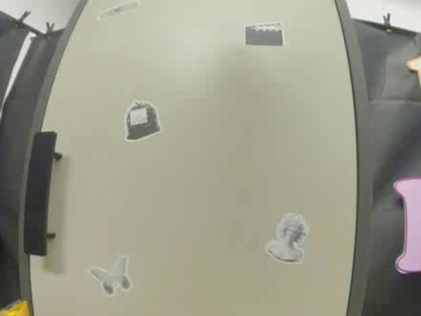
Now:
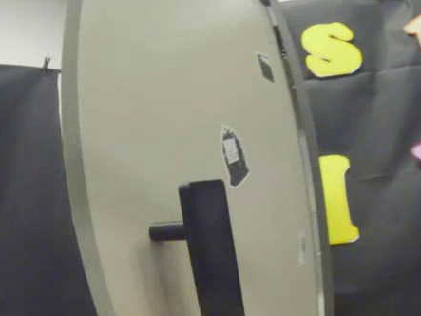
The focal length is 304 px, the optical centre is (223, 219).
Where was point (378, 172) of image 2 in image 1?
hidden
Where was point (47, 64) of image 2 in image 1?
[23, 18]
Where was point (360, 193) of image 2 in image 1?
hidden
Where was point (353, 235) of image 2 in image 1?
hidden
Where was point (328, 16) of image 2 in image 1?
hidden
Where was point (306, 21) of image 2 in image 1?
hidden
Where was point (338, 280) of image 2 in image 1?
hidden
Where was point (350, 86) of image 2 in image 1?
hidden
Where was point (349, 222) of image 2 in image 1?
hidden
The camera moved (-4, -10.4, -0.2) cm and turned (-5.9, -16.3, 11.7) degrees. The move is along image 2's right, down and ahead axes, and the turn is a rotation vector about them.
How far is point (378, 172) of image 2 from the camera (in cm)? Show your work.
Same point in image 1: hidden, so can't triangulate
Depth ≈ 78.3 cm
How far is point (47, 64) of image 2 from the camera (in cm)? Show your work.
Same point in image 1: (23, 18)
Lens distortion: too large to triangulate
Depth ≈ 64.1 cm
